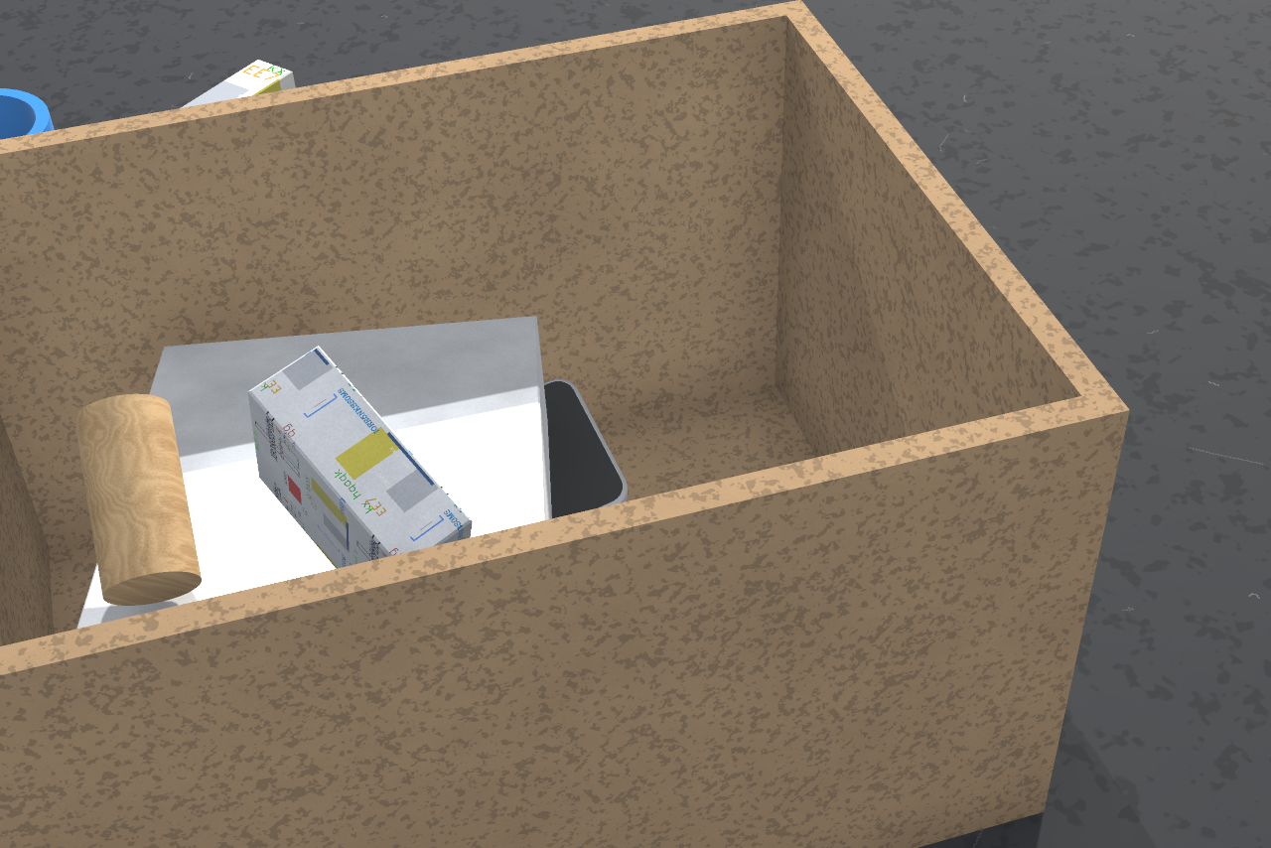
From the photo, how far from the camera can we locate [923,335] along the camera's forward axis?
691 mm

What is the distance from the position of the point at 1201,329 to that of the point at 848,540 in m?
0.46

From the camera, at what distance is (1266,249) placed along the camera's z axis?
994 mm

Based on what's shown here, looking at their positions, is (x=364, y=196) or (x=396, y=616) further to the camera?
(x=364, y=196)

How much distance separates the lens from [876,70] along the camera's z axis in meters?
1.16

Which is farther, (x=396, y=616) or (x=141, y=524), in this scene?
(x=141, y=524)

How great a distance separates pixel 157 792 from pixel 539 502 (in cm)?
17.9

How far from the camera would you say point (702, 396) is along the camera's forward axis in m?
0.90

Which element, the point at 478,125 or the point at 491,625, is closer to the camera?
the point at 491,625

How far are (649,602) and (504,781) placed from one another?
9.0 cm

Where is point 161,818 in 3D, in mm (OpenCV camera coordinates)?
(-152, 127, 549)

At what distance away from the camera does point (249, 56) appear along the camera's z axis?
1199 millimetres

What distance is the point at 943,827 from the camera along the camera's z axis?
0.69 meters

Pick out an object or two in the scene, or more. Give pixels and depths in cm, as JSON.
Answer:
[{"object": "cylinder", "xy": [136, 499], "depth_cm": 59.0}]

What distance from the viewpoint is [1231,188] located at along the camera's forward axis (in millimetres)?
1042

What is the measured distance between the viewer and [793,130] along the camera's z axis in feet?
2.60

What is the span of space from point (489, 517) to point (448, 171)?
197mm

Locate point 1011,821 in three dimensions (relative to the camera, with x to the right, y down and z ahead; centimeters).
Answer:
(15.5, 16.3, 70.4)
